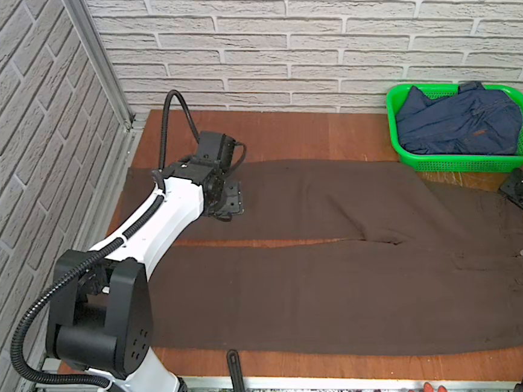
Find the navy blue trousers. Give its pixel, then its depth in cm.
(475, 120), 114.7 cm
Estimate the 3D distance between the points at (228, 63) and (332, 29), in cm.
28.6
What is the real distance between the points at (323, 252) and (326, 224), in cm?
6.6
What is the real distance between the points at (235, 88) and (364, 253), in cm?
57.6
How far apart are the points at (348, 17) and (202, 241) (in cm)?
62.9
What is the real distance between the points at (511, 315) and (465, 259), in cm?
13.9
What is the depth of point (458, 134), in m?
1.15
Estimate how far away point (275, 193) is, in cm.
106.5
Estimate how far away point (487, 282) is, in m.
0.92
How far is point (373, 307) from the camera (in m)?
0.90
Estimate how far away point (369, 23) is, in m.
1.06
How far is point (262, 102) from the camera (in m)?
1.24
